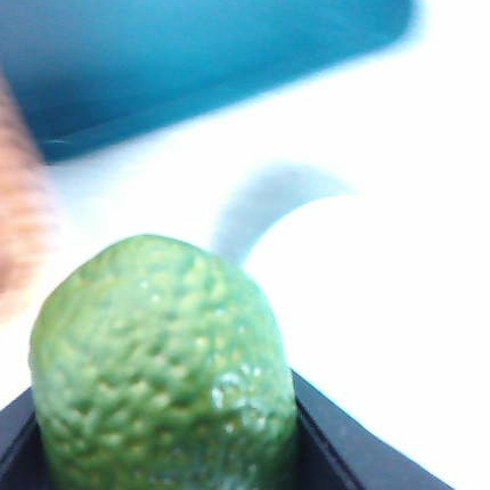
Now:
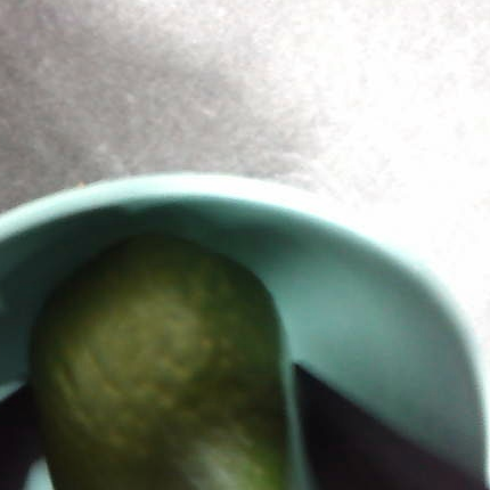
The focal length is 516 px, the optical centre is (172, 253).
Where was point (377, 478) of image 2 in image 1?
on the gripper
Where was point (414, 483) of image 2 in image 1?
on the gripper
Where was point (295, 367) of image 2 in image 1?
on the gripper
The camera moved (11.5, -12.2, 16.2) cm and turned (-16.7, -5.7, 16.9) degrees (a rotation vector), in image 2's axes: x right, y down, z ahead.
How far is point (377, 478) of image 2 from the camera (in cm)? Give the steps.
Match in image 1: it moves with the camera, so can't triangulate
Depth by eye ≈ 8.0 cm
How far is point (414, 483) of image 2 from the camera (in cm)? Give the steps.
Match in image 1: it moves with the camera, so can't triangulate
Depth by eye ≈ 7.3 cm
